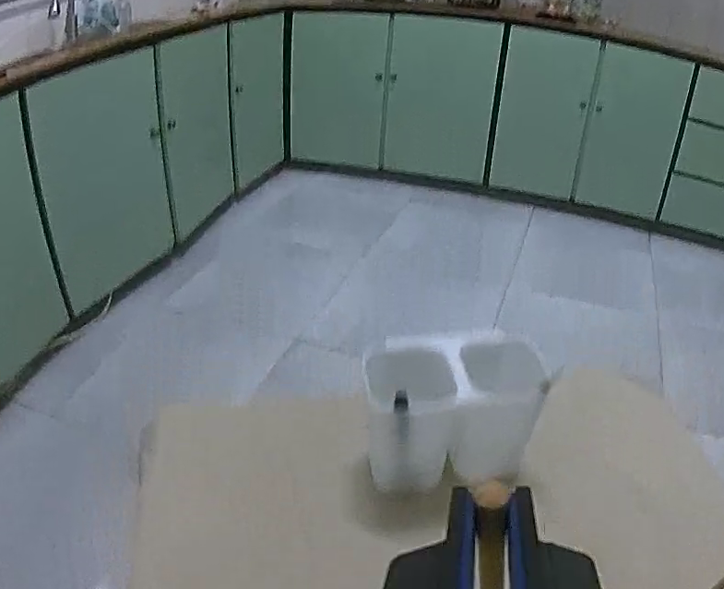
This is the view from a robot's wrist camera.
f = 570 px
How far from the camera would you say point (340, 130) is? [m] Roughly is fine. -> That's 2.47 metres.
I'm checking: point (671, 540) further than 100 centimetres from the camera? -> No
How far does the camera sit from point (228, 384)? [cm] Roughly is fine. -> About 140 centimetres.
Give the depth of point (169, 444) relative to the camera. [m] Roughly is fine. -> I'd say 0.55 metres.
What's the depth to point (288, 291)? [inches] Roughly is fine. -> Looks like 69 inches.
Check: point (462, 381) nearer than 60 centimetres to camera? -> Yes
